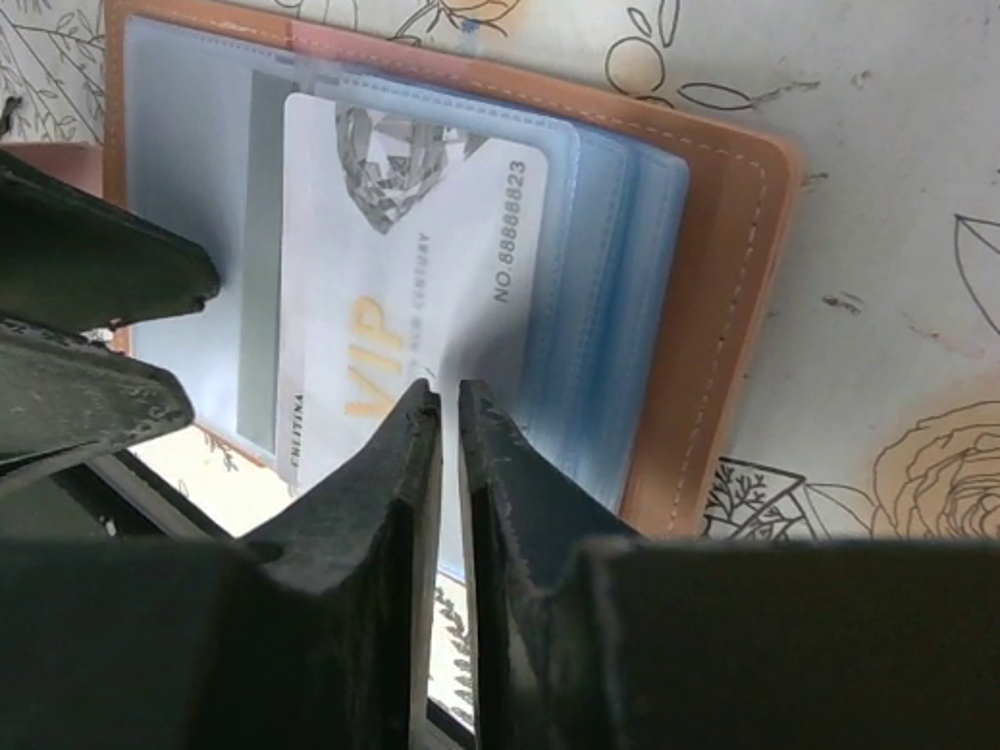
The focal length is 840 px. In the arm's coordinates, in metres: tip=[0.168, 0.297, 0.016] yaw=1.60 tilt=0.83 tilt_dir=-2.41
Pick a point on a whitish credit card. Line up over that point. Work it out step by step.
Whitish credit card: pixel (401, 259)
Spot straight below the gripper: (462, 392)
Gap right in the picture ≈ -0.013 m
Gap up in the picture ≈ 0.023 m
Picture right, in the arm's axes = (cos(yaw), sin(yaw)) = (cos(1.60), sin(1.60)) = (-0.029, 1.000)
Picture up, in the arm's axes = (-sin(yaw), cos(yaw)) = (-1.000, -0.029)
Move = gap right · picture right + gap up · picture up = -0.013 · (-0.029, 1.000) + 0.023 · (-1.000, -0.029) = (-0.023, -0.014) m
Goal = tip + move = (0.168, 0.297) + (-0.023, -0.014) = (0.145, 0.283) m
Distance to move = √((-0.023)² + (-0.014)²) = 0.027 m
Already lined up (within 0.02 m)? 0.027 ≥ 0.02, so no
